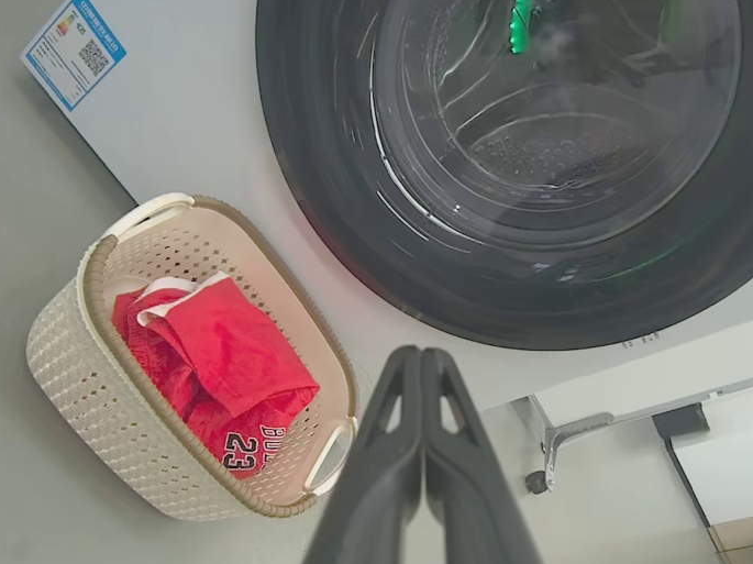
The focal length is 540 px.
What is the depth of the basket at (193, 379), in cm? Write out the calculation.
Real size: about 23.5 cm
Edge pixels: (99, 455), (303, 292)
Size in the image = sqrt((303 - 99)^2 + (455 - 292)^2) = 261 px
Distance = focal length * real size / size in the image = 540 * 23.5 / 261 = 48.6 cm
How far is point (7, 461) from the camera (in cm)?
40.3
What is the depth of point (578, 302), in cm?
47.1
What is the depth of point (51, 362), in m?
0.38
